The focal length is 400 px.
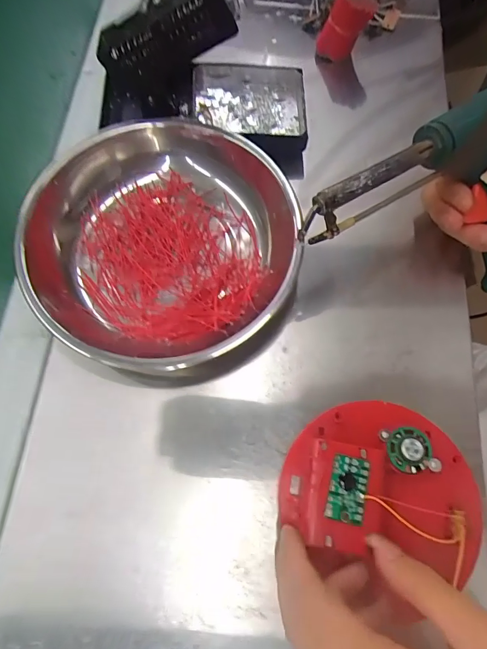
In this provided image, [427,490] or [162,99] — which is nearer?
[427,490]

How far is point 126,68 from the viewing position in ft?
0.934

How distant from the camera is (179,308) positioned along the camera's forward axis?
287 millimetres

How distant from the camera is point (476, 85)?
35.58 inches

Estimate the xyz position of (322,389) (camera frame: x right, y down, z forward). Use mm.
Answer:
(117, 98, 594)

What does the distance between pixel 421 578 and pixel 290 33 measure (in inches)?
18.28

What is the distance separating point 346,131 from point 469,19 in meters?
0.516

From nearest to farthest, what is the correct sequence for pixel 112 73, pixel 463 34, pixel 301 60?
1. pixel 112 73
2. pixel 301 60
3. pixel 463 34

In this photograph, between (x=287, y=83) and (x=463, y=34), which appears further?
(x=463, y=34)

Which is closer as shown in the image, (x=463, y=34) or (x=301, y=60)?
(x=301, y=60)

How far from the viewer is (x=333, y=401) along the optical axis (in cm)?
59.6

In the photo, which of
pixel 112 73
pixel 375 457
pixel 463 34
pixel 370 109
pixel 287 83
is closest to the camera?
pixel 375 457

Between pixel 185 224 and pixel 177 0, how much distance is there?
13.9cm

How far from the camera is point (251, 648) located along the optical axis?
270 mm

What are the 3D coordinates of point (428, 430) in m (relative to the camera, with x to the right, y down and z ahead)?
(0.123, 0.071, 0.265)

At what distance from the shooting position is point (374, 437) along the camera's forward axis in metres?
0.261

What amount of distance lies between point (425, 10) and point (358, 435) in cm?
43.3

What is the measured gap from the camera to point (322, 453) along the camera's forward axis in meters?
0.243

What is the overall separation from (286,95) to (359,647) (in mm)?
382

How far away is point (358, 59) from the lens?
0.400 metres

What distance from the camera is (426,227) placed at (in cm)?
31.9

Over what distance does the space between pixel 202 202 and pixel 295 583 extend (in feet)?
0.872

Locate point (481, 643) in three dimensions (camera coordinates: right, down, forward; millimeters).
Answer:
(102, 136, 170)
